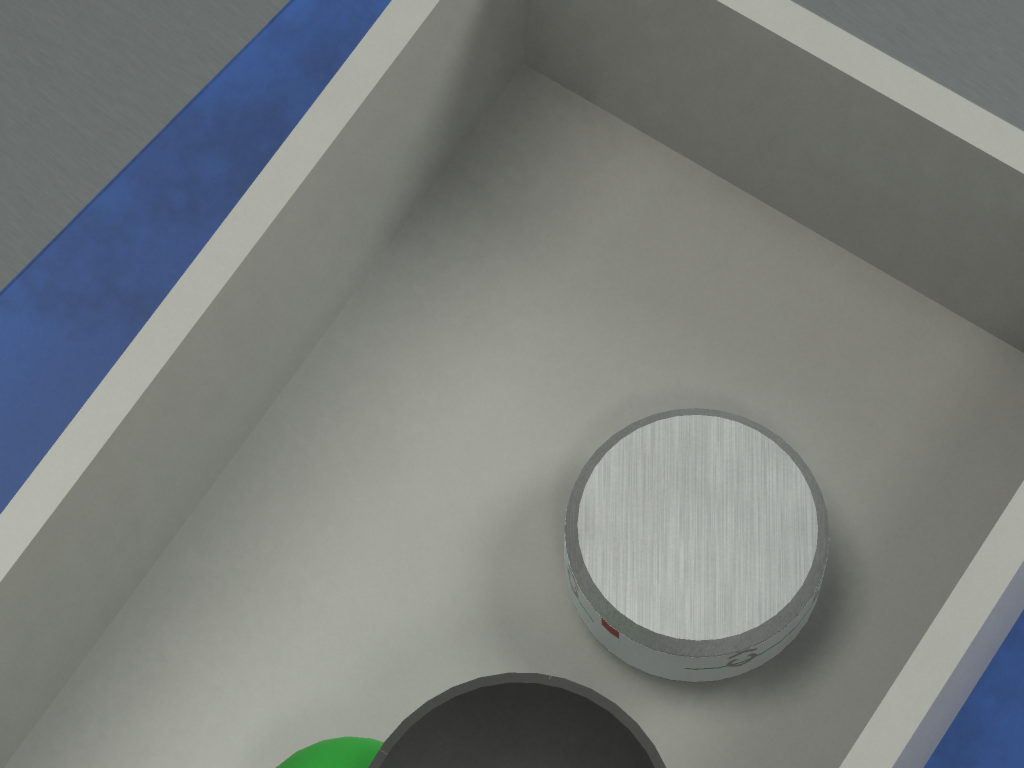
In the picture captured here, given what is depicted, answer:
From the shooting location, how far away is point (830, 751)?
43.49 inches

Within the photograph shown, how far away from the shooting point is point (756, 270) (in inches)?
46.09

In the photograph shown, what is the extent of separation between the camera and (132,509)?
107.9 centimetres

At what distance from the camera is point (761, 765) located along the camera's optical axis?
110.3 cm

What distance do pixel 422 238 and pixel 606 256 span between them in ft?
0.208

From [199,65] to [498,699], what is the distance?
47.49 inches

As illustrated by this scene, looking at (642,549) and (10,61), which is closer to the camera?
(642,549)

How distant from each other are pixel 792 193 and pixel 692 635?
168mm

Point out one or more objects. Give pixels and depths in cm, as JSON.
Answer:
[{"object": "can", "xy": [695, 544], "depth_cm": 109.5}]

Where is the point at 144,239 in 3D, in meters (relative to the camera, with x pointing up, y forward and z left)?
(0.050, 1.180, 0.126)

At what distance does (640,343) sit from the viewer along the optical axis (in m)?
1.160

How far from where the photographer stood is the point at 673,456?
1.107m

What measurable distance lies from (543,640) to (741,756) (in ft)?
0.246

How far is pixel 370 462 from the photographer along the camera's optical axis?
114.4 cm

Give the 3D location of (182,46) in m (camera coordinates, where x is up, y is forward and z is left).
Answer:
(0.215, 2.183, 0.210)

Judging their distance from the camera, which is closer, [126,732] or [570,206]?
[126,732]

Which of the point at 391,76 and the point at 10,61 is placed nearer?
the point at 391,76

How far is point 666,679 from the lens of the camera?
43.87 inches
